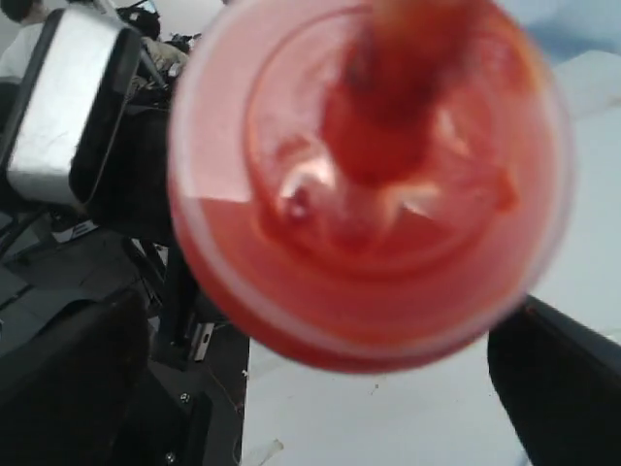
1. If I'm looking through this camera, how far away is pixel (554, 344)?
3.6 in, roughly.
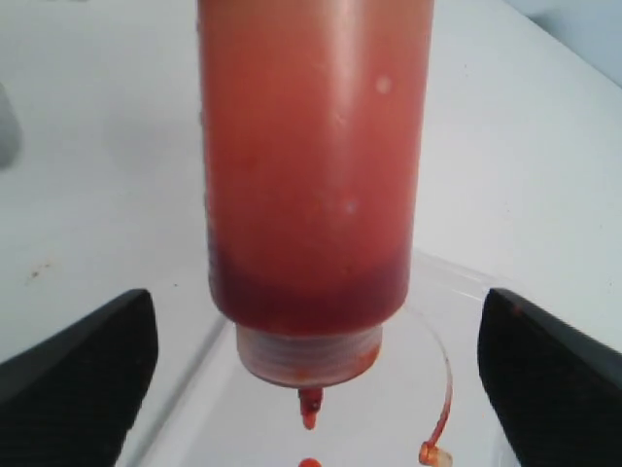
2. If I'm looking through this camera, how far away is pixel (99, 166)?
16.1 in, roughly.
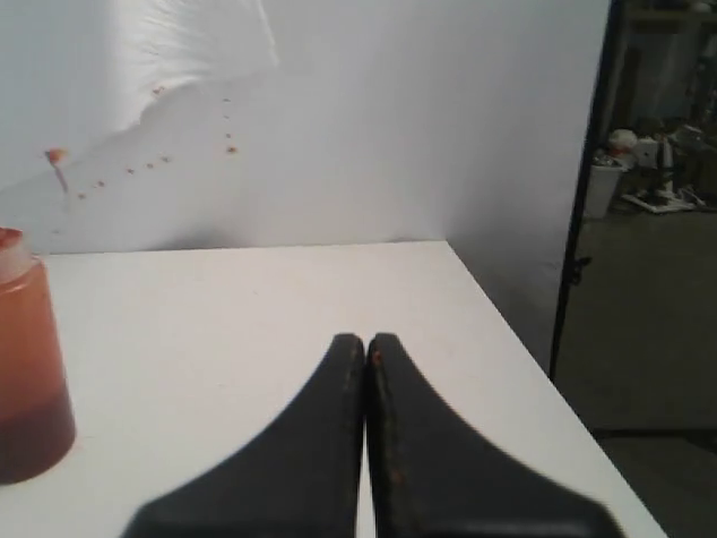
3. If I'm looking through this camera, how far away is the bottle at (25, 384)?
14.6 in, roughly.
